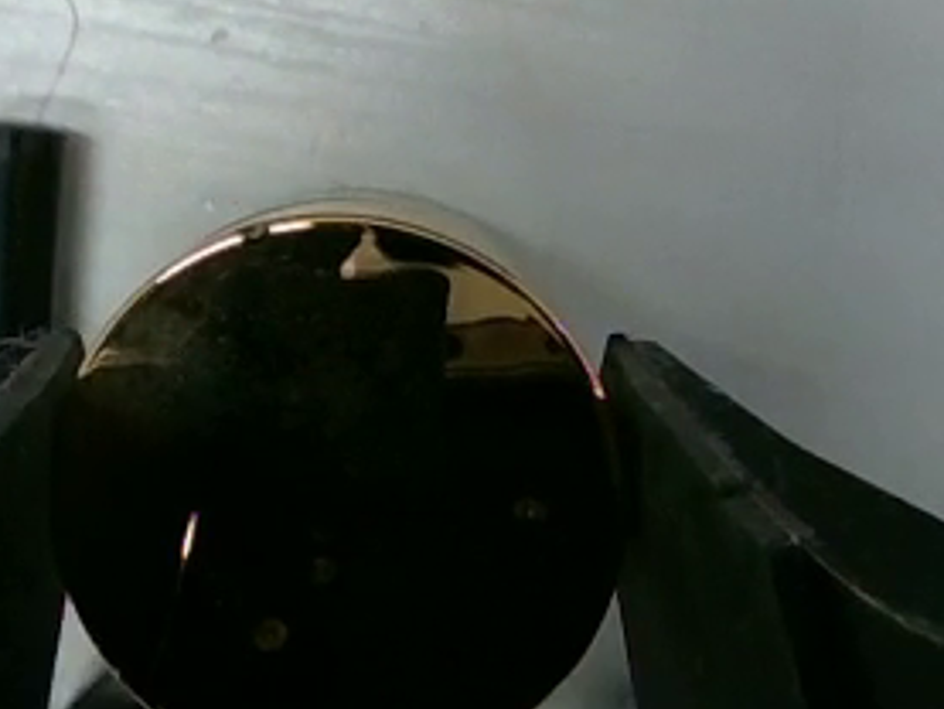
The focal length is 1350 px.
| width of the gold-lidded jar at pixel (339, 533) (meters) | 0.057 |
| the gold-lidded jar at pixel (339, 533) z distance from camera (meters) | 0.134 |
